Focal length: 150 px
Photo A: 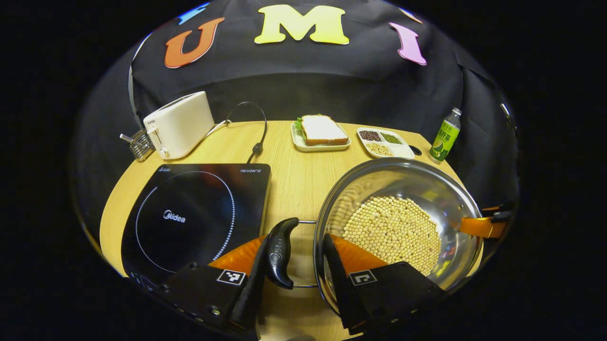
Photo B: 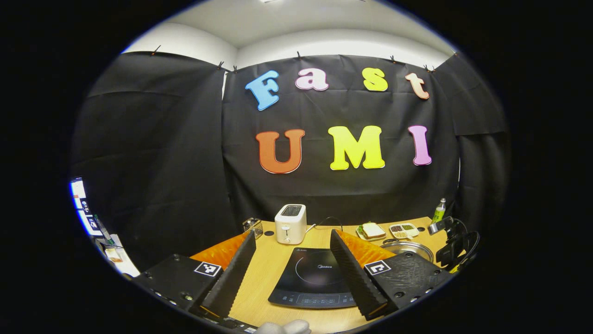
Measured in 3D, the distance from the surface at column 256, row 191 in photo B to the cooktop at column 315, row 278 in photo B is 68.9 cm.
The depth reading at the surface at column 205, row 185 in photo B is 76.2 cm.
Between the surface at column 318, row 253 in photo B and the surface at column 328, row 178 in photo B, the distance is 48.5 cm.
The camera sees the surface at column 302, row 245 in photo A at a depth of 18.8 cm.
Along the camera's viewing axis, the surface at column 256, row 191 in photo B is 90.8 cm out.
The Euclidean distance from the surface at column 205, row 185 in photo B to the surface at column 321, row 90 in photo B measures 97.8 cm.
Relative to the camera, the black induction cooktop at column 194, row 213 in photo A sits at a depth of 15.9 cm.
